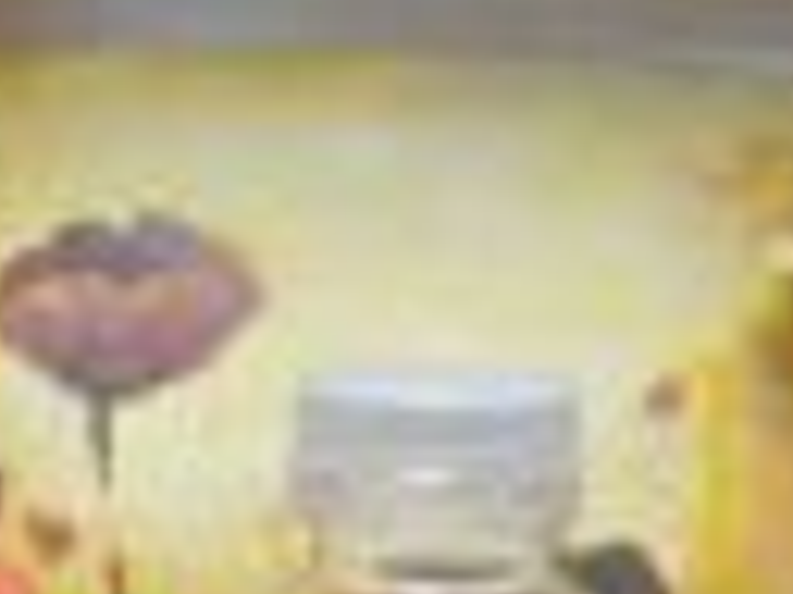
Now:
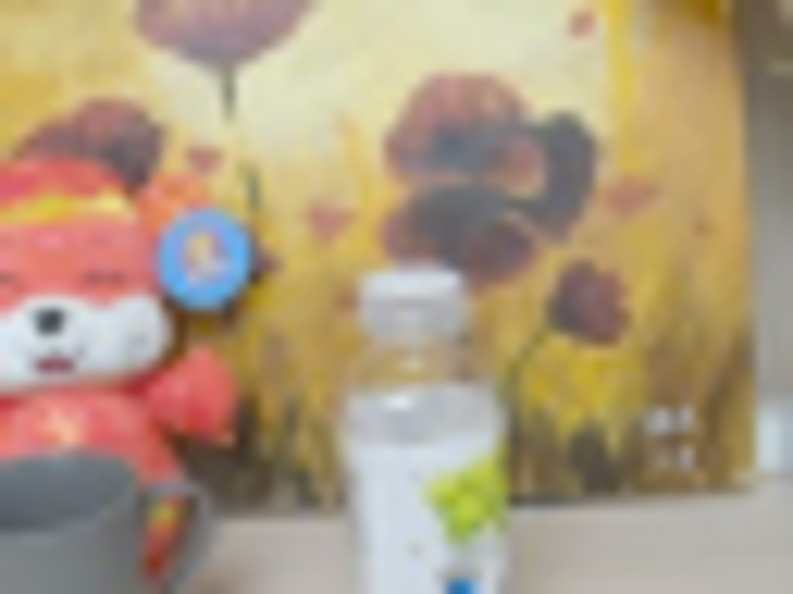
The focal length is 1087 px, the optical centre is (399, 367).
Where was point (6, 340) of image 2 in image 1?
out of view
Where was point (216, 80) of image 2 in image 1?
[86, 417]
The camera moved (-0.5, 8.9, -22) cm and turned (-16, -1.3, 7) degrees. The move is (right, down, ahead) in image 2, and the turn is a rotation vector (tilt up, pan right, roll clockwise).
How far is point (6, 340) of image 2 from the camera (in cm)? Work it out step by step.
Same point in image 1: out of view, so can't triangulate
Estimated depth ≈ 51.9 cm
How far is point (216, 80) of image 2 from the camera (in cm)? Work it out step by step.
Same point in image 1: (86, 417)
Lens distortion: too large to triangulate
Estimated depth ≈ 60.7 cm
